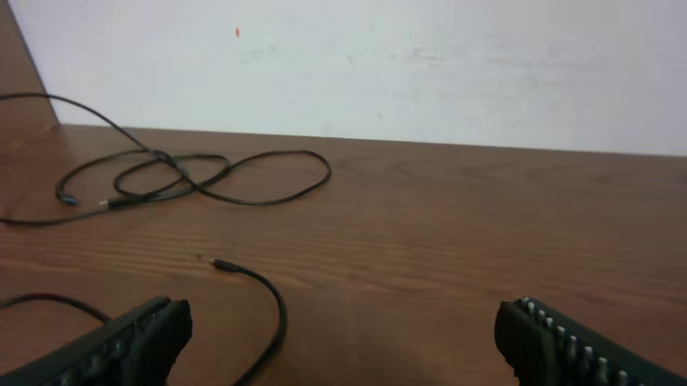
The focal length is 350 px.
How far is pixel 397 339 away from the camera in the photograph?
27.6 centimetres

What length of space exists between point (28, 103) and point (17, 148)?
92 mm

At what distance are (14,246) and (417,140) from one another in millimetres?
551

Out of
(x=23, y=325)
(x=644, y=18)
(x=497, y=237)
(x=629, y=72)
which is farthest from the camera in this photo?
(x=629, y=72)

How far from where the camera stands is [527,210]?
1.448 feet

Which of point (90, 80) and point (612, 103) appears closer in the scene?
point (612, 103)

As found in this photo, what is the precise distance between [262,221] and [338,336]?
0.576 ft

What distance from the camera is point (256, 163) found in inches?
20.78

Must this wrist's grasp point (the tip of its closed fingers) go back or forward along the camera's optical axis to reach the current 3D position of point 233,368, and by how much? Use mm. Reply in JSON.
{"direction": "forward", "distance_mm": 155}

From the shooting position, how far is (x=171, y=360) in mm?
86

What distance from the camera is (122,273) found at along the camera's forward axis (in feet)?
1.063

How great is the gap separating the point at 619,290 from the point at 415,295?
0.198m

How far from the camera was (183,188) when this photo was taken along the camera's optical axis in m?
0.461

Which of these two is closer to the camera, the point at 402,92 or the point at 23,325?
the point at 23,325

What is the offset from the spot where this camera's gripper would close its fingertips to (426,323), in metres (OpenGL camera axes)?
(0.068, -0.074, -0.194)

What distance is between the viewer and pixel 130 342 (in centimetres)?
6.9

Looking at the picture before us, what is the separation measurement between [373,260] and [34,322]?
0.289 metres

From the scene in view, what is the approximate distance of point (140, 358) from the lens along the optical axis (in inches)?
2.83

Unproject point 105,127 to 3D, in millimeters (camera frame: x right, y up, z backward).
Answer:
(-442, 122, -635)

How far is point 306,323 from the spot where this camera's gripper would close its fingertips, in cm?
20.6

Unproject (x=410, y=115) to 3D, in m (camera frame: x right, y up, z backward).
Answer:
(0.109, 0.133, -0.591)

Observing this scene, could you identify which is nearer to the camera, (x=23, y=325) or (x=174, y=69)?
(x=23, y=325)

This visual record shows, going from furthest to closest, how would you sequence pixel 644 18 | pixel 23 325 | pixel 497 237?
pixel 644 18, pixel 497 237, pixel 23 325

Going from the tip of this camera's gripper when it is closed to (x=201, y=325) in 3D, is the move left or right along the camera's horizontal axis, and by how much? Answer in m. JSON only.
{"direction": "left", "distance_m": 0.116}

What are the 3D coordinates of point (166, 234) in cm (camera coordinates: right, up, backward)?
(-19.5, -4.4, -37.8)

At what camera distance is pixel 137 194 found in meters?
0.441

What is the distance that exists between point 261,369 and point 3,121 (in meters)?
0.616
